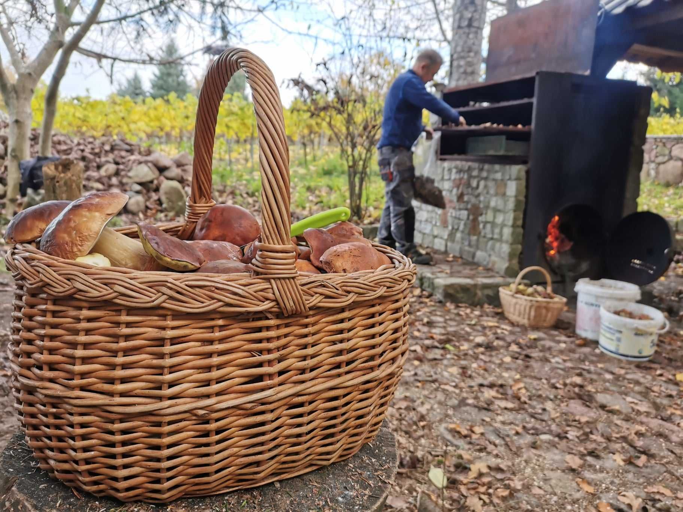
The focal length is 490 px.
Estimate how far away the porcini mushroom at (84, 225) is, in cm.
98.3
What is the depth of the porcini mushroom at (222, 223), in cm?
137.5
